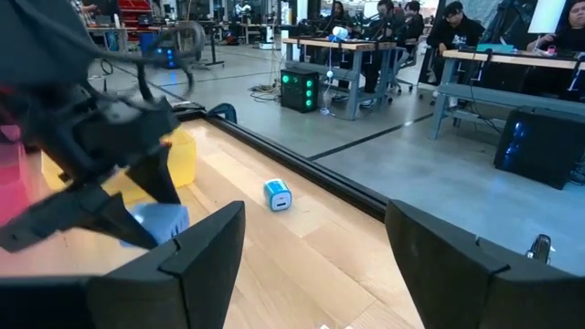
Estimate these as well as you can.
Q: sideways offset the blue-and-white roll near x=277, y=194 vs gripper
Measure in m.
A: left 0.029
Q: If the hand keeps moving straight where it points, how far until the fingertips are level with the blue-and-white roll near x=277, y=194? Measure in m.
A: 0.247
